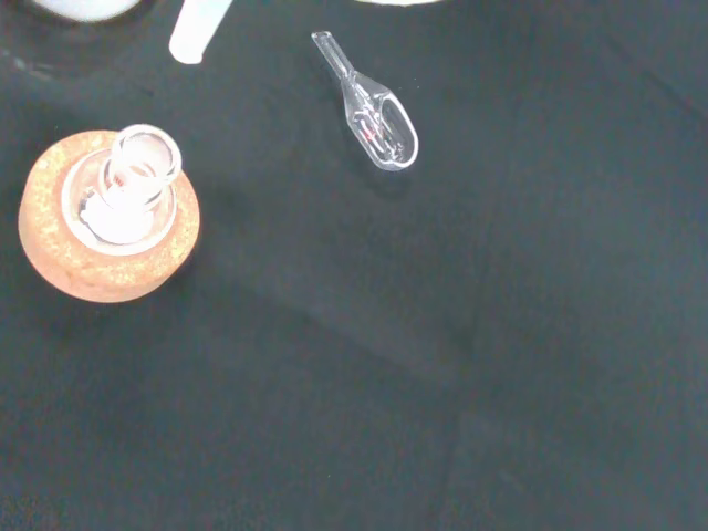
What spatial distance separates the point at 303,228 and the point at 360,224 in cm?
4.2

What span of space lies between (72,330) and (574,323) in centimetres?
35.7

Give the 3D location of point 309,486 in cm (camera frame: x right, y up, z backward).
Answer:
(-2.6, -11.8, -36.4)

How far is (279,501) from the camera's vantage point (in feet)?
1.157

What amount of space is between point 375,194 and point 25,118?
0.209 m

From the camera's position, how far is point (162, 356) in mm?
341

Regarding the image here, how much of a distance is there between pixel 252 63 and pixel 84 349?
205mm

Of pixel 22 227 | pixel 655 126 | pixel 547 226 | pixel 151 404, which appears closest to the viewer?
pixel 22 227

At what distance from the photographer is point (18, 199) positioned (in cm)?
32.6

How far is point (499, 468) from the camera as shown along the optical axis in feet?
1.434

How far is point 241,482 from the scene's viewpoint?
345 millimetres

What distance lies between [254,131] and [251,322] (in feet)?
0.392

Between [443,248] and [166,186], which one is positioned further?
[443,248]

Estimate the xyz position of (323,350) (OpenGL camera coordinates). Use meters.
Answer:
(-0.020, -0.049, -0.393)

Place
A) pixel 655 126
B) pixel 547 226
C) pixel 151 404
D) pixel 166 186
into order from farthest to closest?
pixel 655 126 > pixel 547 226 > pixel 151 404 > pixel 166 186

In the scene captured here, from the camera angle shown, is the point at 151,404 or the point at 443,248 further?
the point at 443,248

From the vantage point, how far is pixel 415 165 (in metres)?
0.474

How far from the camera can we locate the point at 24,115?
34.0cm

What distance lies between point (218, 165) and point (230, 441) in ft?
0.510

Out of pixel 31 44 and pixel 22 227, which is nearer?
pixel 22 227

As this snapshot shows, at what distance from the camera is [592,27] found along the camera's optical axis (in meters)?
0.651

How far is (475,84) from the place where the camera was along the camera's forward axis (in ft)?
1.753

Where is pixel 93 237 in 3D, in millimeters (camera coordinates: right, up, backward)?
(-119, 13, -307)
